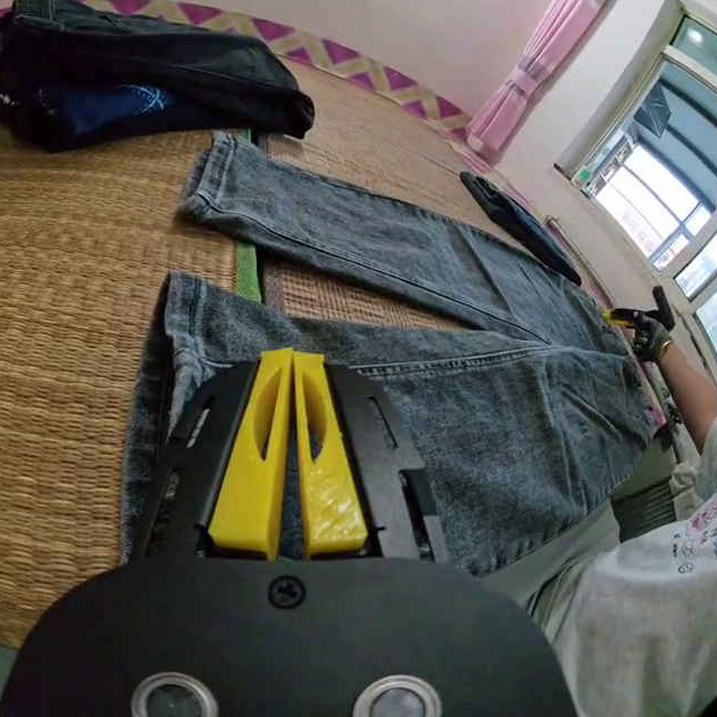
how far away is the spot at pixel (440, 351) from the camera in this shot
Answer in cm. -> Close to 28.1 cm.
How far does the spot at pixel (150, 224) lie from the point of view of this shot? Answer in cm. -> About 19.1 cm from the camera.
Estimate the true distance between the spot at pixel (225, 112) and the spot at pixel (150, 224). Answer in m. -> Approximately 0.244 m.
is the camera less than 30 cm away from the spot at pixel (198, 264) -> yes
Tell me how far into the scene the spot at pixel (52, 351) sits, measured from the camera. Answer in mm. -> Around 112 mm.
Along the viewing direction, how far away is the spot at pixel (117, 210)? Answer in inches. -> The depth is 7.1 in.
